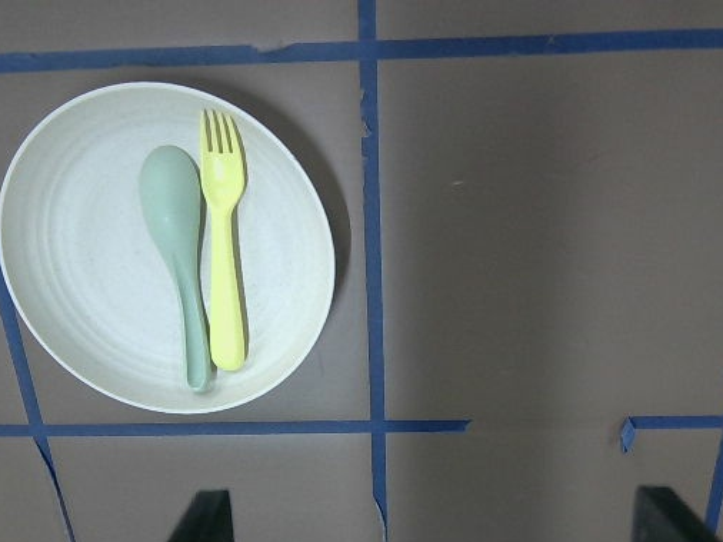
The gripper's vertical error to the fork at pixel 220,142, expressed in its own frame, is 10 cm up.
Straight-line range from the fingertips to the plate at pixel 90,286: 33 cm.
Measured at the fingertips, my distance to the spoon at pixel 169,182 is 29 cm.
To grasp the fork at pixel 220,142, the jaws have to slide left.
Depth-wise, along the approach, the fork at pixel 220,142 lies in front of the fingers by 24 cm.
